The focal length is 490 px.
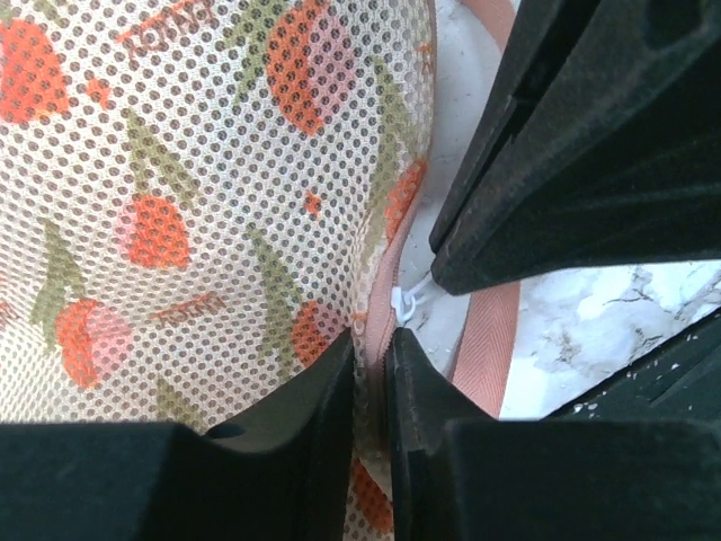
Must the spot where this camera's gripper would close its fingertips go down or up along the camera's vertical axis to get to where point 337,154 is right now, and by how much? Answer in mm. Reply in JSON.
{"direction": "up", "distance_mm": 51}

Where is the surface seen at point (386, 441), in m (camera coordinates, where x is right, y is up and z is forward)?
(0.007, -0.045, 0.127)

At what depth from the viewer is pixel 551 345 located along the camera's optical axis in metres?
0.19

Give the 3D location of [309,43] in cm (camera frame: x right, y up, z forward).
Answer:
(-1.2, 5.6, 12.1)

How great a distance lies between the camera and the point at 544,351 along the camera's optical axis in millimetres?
193

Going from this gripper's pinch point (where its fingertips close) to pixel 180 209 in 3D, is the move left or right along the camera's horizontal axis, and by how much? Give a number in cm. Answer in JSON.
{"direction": "left", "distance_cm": 5.2}

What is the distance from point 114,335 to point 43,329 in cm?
2.1

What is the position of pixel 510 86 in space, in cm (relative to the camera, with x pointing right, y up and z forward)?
(2.6, 3.2, 8.2)

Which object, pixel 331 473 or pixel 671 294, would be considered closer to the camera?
pixel 331 473

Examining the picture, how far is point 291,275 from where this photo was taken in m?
0.14

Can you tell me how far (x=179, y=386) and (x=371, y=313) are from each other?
0.07 m

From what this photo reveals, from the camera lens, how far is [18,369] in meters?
0.16

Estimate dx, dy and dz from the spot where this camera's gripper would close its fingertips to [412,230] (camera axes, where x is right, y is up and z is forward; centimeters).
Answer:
(1.6, 3.5, 3.3)

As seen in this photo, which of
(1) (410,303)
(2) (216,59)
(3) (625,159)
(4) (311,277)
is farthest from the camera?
(1) (410,303)

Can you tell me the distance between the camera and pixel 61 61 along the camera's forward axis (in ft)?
0.40

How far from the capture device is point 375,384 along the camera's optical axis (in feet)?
0.42

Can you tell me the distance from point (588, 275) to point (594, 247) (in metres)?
0.10

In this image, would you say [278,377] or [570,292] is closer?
[278,377]

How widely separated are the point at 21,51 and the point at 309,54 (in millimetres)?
66

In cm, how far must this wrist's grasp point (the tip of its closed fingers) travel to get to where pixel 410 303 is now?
4.0

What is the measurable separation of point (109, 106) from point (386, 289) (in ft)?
0.27

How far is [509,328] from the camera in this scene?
0.18m

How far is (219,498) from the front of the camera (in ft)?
0.14

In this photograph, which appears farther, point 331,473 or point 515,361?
point 515,361

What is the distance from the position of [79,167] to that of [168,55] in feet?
0.12

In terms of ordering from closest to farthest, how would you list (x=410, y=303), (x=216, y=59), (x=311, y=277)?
(x=216, y=59) → (x=311, y=277) → (x=410, y=303)

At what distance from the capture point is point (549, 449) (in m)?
0.03
